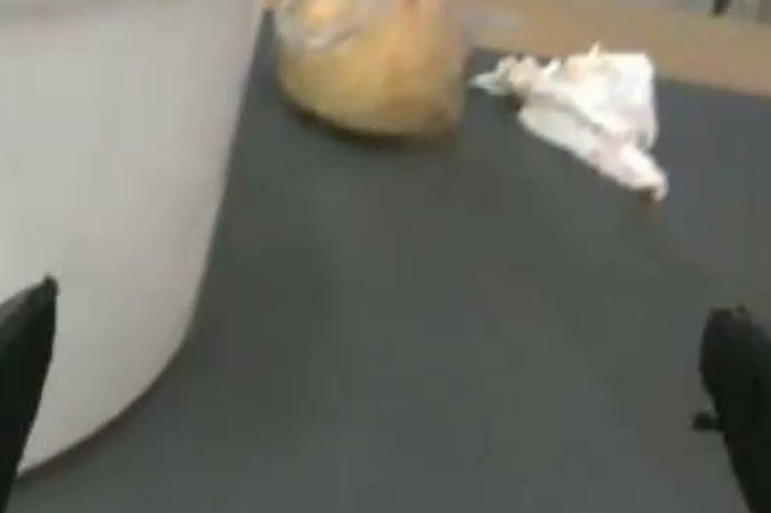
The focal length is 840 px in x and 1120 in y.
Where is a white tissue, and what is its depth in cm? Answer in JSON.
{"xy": [586, 103], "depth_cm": 44.3}
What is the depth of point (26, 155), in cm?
14.3
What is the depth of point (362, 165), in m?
0.366
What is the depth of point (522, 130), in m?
0.444
